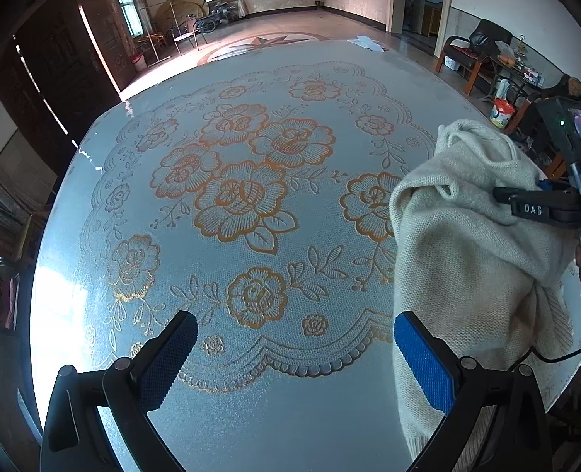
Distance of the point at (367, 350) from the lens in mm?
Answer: 190 mm.
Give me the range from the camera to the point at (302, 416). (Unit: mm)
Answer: 166 mm.
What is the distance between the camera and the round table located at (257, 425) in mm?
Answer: 164 mm.
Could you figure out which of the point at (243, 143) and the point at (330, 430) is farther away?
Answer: The point at (243, 143).
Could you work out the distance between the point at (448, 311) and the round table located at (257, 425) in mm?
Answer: 192 mm.
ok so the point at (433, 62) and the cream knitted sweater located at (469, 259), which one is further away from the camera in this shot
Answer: The point at (433, 62).
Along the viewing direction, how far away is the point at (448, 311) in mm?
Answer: 149 mm.
